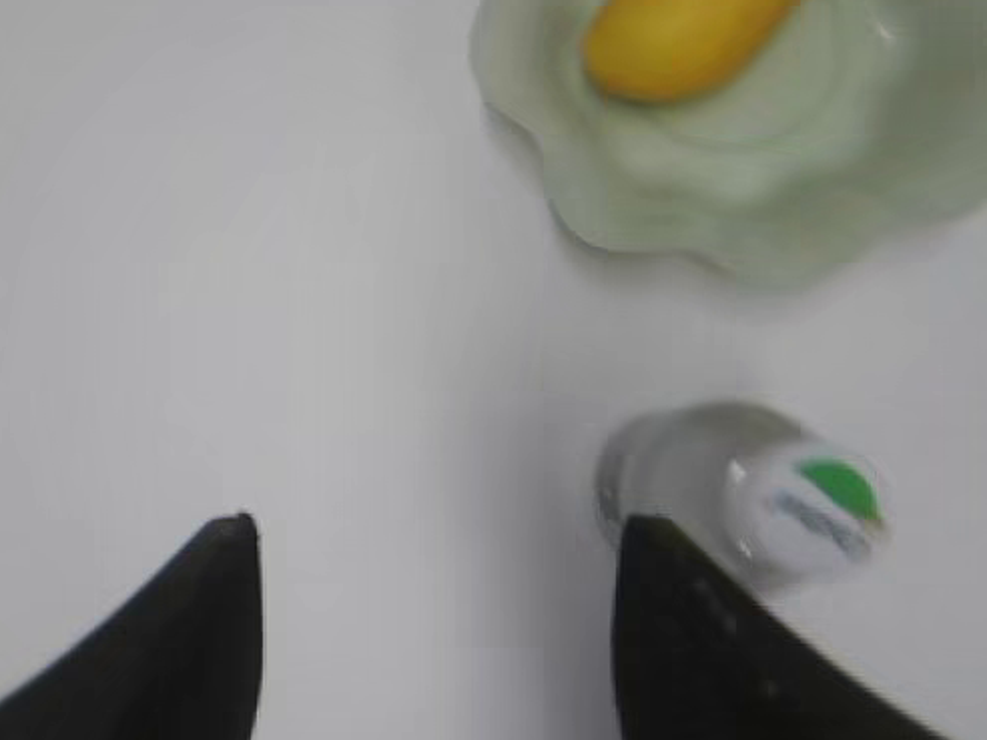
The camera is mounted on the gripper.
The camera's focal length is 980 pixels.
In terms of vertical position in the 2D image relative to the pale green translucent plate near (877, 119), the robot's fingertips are further down.
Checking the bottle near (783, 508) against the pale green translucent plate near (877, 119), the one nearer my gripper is the bottle.
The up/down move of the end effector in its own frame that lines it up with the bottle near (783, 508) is 0.041 m down.
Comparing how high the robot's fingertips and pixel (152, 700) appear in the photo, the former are higher.
